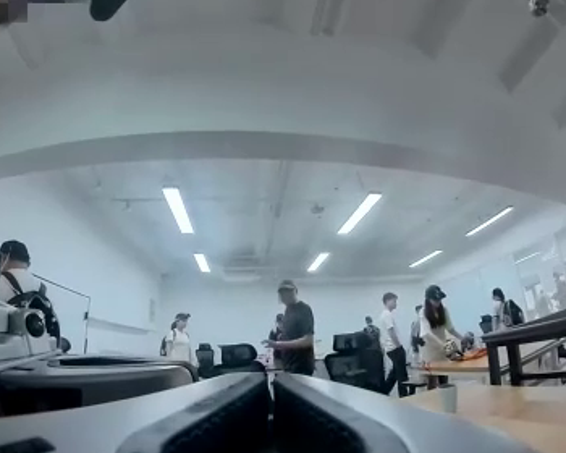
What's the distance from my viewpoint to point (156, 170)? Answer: 11.0 feet
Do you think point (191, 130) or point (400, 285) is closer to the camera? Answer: point (191, 130)
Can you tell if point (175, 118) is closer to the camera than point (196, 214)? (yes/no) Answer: yes
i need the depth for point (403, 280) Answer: 22.2 feet
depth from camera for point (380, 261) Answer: 22.7 feet
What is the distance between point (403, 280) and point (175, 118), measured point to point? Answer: 23.8 feet
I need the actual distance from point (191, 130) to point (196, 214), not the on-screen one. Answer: 11.3 feet
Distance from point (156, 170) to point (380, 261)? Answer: 20.4 feet
